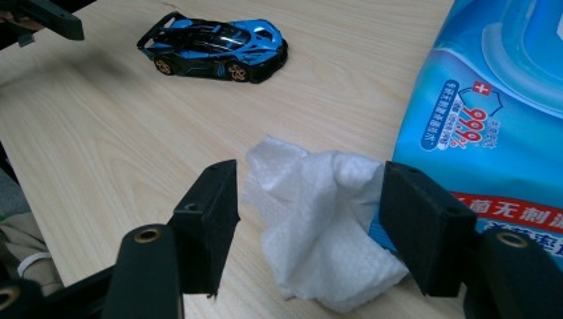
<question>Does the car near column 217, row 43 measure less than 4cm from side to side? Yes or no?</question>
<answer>No</answer>
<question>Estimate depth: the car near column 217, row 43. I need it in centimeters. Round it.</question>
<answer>Estimated at 27cm.</answer>
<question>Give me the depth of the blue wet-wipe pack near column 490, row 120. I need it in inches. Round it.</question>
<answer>Estimated at 4in.</answer>
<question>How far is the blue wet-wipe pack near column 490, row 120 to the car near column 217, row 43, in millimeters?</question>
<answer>Around 231mm.</answer>
